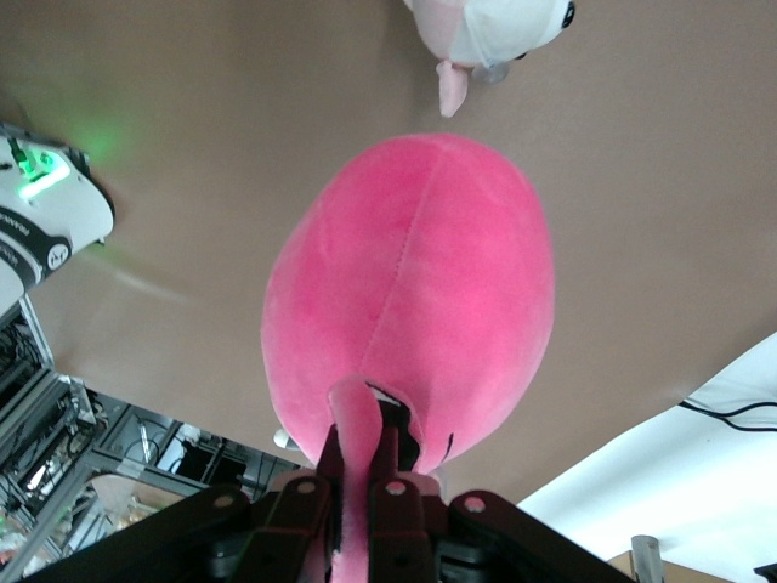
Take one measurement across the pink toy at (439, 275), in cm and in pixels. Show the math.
Physical span: about 16.1 cm
Edges: (295, 440), (525, 178)
Span in pixels = sqrt((525 - 295)^2 + (440 - 178)^2) = 349 px
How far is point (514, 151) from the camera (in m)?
0.524
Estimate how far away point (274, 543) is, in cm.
9.3
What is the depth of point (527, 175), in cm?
54.1
